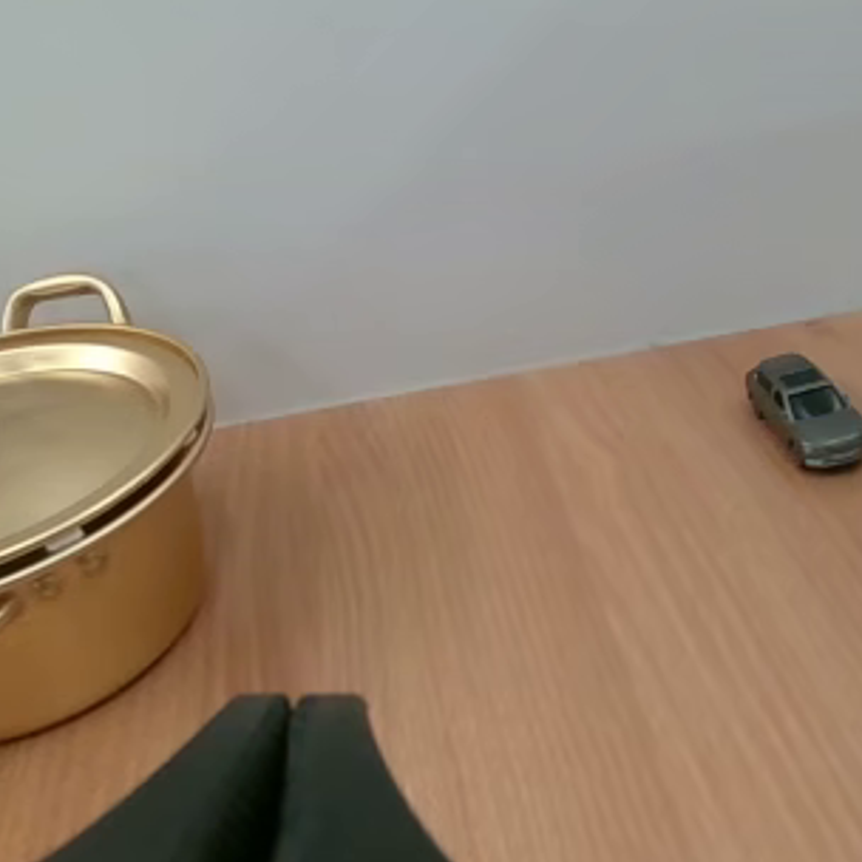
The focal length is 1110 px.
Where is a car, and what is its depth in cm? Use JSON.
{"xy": [815, 421], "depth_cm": 39.6}
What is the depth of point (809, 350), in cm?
47.7
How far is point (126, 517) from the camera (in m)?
0.317
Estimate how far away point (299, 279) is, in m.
0.475
